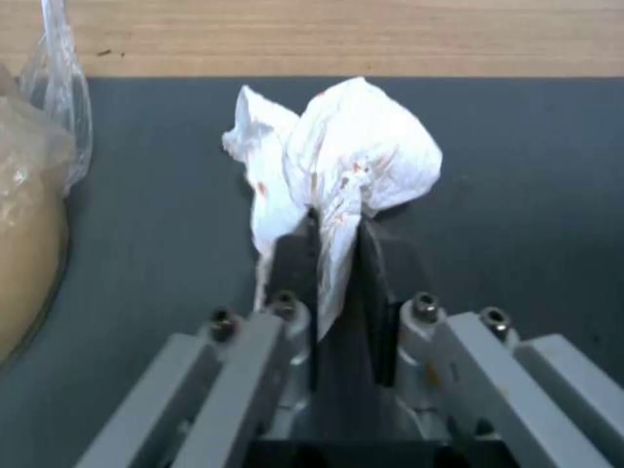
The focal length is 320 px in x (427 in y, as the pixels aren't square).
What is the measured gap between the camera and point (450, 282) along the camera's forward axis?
128 millimetres

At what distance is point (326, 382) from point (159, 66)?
6.22 inches

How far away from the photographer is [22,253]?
0.103 m

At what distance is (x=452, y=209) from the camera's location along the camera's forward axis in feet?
0.478

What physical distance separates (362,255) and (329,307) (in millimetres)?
18

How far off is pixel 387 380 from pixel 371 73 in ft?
0.472

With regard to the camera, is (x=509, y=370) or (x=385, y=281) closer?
(x=509, y=370)

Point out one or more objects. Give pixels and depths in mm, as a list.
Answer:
- small crumpled white tissue (363, 149): 117 mm

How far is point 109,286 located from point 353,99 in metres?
0.106

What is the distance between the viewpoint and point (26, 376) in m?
0.102

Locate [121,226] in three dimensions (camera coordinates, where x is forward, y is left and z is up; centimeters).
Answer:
(12.9, 7.8, 0.2)

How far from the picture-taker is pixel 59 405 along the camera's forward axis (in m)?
0.098

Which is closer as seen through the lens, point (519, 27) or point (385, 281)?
point (385, 281)

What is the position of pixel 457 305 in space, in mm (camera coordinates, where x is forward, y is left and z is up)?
(124, -57, -22)

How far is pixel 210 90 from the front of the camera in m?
0.170

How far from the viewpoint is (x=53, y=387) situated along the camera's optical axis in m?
0.101

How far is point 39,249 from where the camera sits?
11.0 centimetres

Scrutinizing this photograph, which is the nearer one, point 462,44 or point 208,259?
point 208,259
